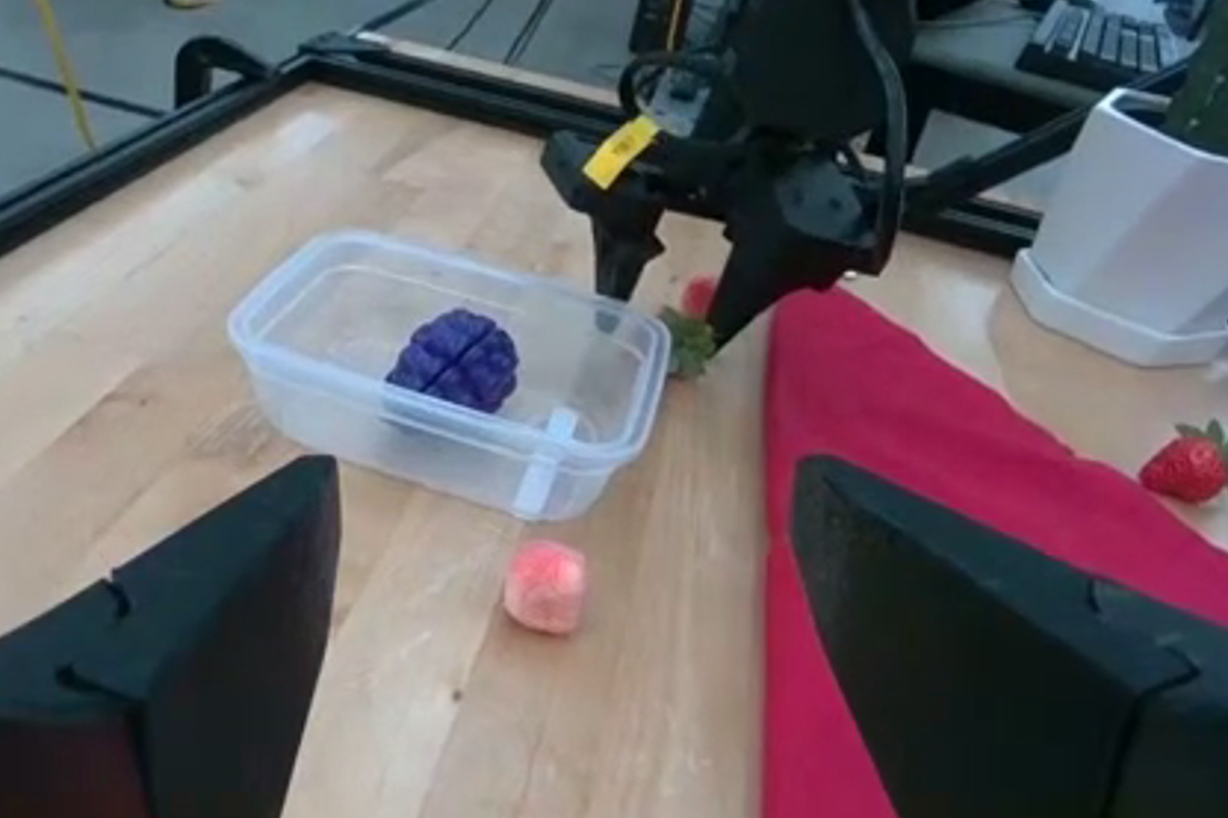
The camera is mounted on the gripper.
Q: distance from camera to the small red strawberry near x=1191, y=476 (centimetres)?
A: 47 centimetres
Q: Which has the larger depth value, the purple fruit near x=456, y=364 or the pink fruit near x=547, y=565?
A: The purple fruit
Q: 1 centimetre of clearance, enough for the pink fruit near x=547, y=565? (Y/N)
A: N
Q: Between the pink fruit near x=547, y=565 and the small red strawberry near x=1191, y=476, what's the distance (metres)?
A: 0.36 metres
